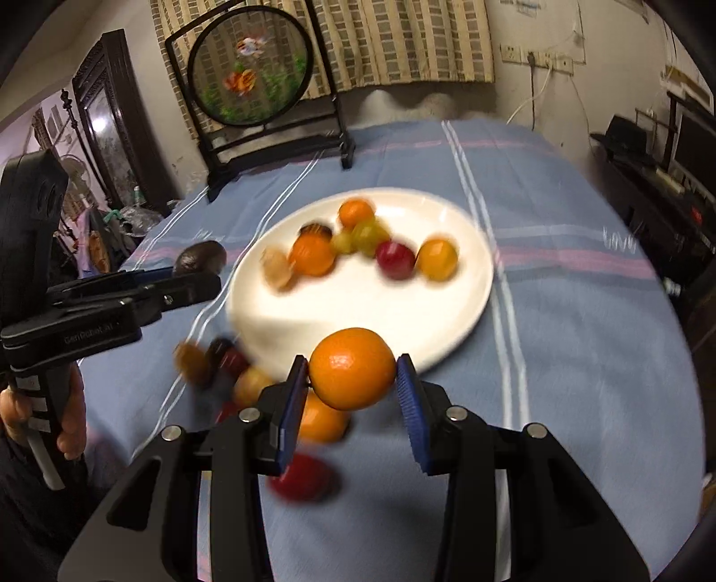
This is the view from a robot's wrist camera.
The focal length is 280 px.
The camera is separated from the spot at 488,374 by 0.18 m.
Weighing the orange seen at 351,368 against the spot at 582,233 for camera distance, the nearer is the orange seen at 351,368.
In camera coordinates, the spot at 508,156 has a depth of 0.39 m.
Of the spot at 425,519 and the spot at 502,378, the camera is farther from the spot at 502,378.
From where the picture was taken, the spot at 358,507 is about 0.14 m away.
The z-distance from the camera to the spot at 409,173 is 0.41 m.
